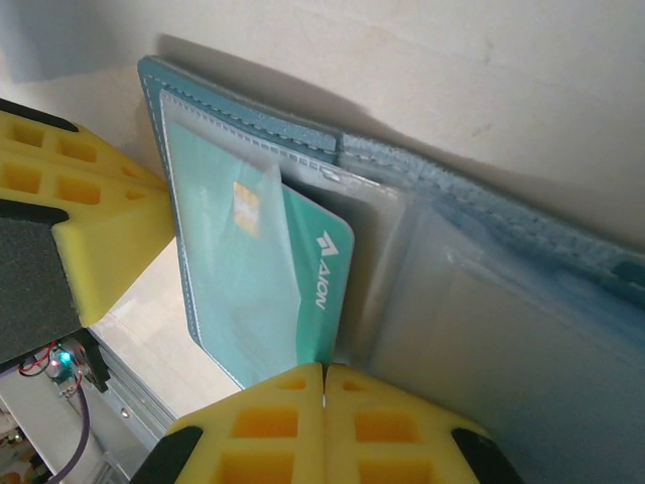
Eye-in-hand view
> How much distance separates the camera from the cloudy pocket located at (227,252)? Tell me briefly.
Roughly 9.8 cm.
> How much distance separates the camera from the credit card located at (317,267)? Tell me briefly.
Roughly 7.7 cm.
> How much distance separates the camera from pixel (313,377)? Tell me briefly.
Roughly 8.2 cm.
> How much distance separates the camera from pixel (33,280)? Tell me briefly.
Roughly 9.1 cm.
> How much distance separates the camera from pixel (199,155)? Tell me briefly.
Roughly 8.8 cm.
